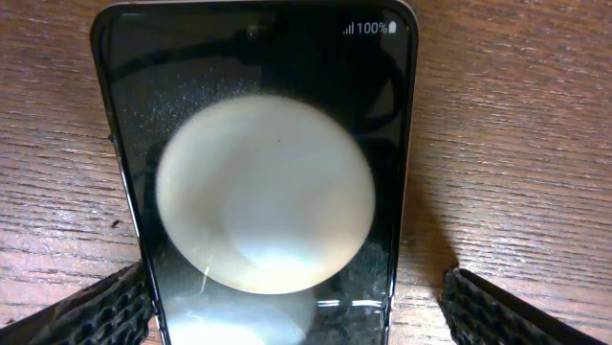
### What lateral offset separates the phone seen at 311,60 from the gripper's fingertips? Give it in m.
Right: 0.002 metres.

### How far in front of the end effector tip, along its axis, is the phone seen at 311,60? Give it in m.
0.005 metres.

